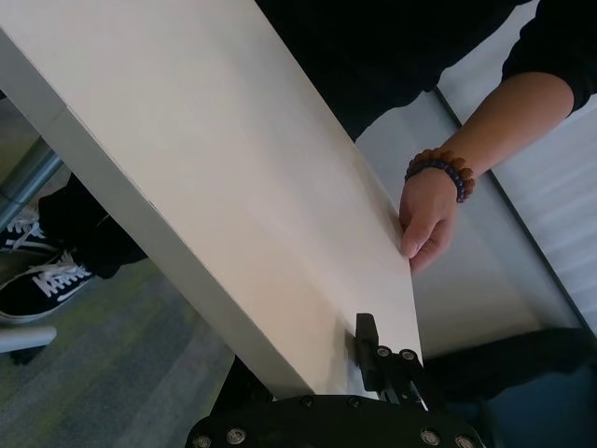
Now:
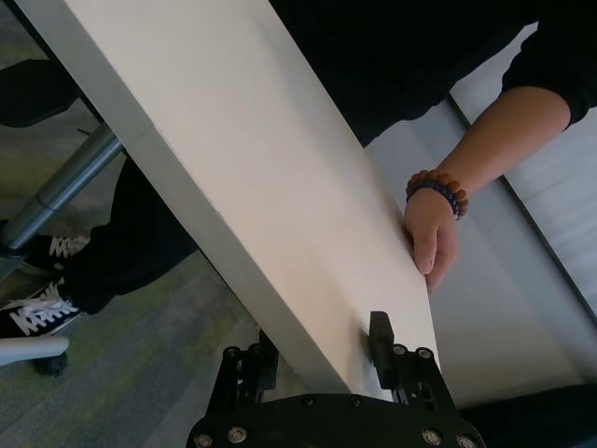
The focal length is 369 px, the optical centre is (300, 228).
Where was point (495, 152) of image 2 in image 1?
moved
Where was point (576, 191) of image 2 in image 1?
[529, 164]
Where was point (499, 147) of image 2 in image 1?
moved
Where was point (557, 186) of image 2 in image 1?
[512, 159]
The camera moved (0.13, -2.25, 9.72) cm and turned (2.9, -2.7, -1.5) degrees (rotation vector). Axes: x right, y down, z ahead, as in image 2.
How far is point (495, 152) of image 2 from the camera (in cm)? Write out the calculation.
Same point in image 1: it moved, so can't triangulate
Depth by eye ~ 40.1 cm
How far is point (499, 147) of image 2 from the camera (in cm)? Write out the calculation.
Same point in image 1: it moved, so can't triangulate
Depth by eye ~ 40.1 cm
